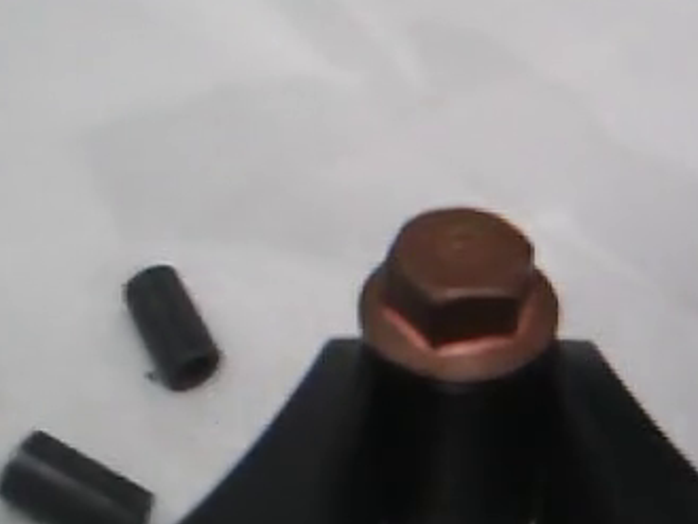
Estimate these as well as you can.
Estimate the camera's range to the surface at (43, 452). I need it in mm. The surface at (43, 452) sits 267 mm from the camera.
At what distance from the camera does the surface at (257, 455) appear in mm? The depth of the surface at (257, 455) is 93 mm.
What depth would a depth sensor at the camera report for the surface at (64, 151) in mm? The camera is separated from the surface at (64, 151) by 354 mm.
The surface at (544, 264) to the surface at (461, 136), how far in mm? The surface at (544, 264) and the surface at (461, 136) are 73 mm apart.
